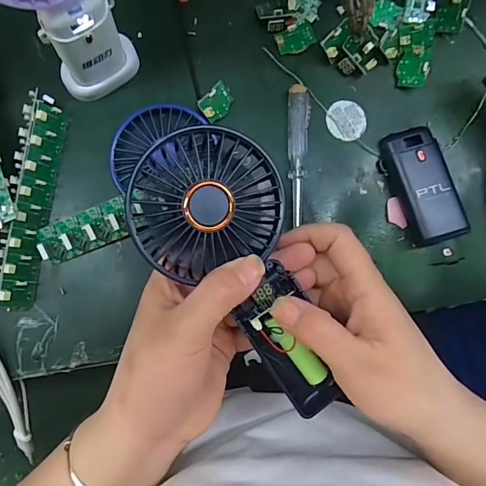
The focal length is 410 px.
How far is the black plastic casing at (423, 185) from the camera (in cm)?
33.1
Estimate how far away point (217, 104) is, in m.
0.332
